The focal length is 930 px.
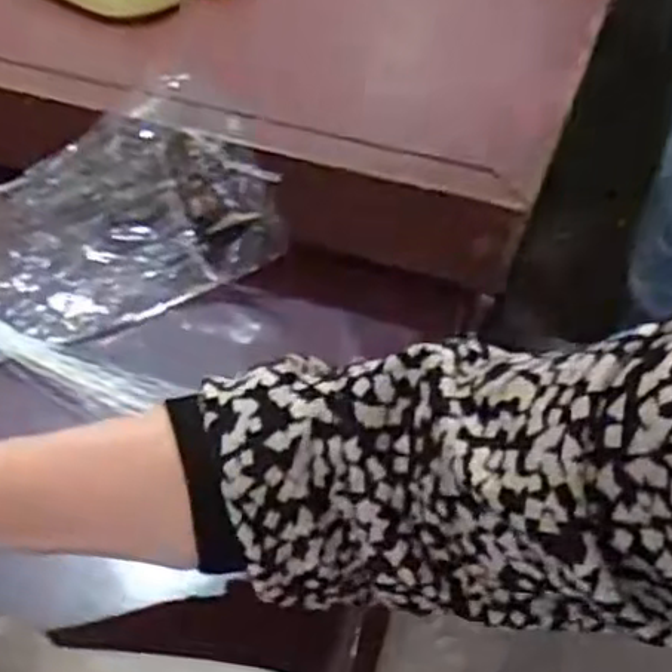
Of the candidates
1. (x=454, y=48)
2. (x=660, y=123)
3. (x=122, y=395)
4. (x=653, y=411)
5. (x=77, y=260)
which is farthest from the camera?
(x=660, y=123)

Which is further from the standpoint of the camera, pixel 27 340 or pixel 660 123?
pixel 660 123

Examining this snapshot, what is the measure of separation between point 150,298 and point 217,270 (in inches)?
1.87

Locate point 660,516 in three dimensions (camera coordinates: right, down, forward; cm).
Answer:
(9.8, 5.6, 29.2)

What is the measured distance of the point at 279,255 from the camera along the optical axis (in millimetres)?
617

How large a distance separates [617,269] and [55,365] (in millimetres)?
1235

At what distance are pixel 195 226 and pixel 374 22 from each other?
20.67 inches

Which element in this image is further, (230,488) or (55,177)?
(55,177)

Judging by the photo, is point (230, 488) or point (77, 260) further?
point (77, 260)

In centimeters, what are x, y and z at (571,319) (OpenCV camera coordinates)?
(39.3, -2.0, 166.0)

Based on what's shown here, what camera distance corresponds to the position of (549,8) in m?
1.113

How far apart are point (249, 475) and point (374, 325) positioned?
0.266 m

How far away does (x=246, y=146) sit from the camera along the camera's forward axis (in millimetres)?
613

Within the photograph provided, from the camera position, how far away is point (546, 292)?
1604mm

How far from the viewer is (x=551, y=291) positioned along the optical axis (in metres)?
1.611

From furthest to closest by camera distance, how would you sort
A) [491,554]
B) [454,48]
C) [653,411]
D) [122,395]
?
1. [454,48]
2. [122,395]
3. [491,554]
4. [653,411]

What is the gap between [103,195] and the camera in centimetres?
61.9

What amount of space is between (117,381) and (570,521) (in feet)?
1.013

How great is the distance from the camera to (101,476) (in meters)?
0.358

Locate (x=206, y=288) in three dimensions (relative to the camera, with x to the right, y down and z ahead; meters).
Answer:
(-0.085, -0.030, 0.611)

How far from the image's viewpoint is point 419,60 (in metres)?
1.118

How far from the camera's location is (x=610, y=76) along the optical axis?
1323mm

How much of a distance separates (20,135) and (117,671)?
0.427 m
